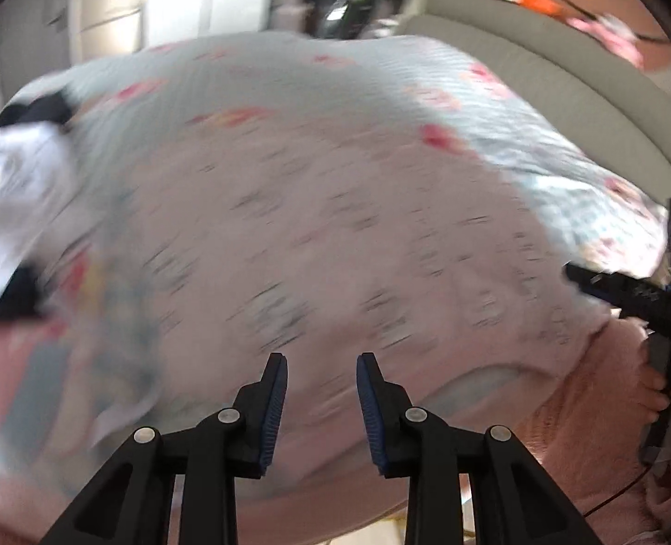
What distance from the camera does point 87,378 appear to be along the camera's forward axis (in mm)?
103

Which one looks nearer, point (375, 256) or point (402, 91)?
point (375, 256)

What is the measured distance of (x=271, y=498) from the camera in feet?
0.346

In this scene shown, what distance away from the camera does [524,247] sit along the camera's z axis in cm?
27.8

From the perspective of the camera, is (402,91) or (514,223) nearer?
(514,223)

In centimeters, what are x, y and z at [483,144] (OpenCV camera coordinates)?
(30.4, -26.5, 49.1)

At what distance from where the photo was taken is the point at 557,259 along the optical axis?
0.935 feet

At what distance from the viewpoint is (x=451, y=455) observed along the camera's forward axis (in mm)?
58

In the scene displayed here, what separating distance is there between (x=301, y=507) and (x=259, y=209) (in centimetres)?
20.4

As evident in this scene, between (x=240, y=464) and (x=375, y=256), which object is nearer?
(x=240, y=464)

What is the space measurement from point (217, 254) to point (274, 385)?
4.60 inches

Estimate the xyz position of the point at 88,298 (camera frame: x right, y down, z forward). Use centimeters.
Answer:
(-16.1, 1.5, 13.6)

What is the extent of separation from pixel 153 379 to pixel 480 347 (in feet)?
0.713

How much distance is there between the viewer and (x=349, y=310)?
0.178 meters

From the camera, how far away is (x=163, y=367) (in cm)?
13.1

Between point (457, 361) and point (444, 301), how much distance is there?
0.154ft

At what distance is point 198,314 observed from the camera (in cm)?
15.3

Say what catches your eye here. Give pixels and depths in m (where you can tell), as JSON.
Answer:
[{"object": "beige headboard", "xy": [558, 81]}, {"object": "pale pink garment", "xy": [326, 239], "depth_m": 0.210}]
